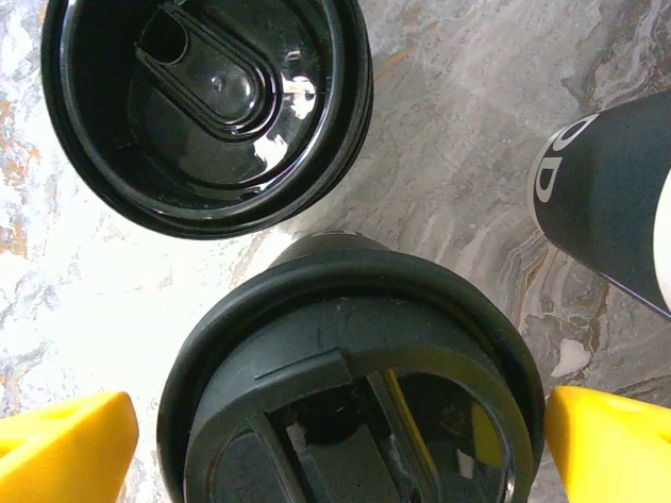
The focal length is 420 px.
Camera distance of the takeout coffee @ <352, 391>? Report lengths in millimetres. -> about 81 millimetres
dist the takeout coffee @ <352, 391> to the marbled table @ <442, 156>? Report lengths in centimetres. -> about 13.5 centimetres
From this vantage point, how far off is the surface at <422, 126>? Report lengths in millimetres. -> about 184 millimetres
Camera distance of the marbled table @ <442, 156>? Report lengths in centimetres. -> about 18.7 centimetres
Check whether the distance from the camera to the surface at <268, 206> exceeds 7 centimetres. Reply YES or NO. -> YES
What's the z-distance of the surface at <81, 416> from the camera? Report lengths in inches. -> about 3.0 inches
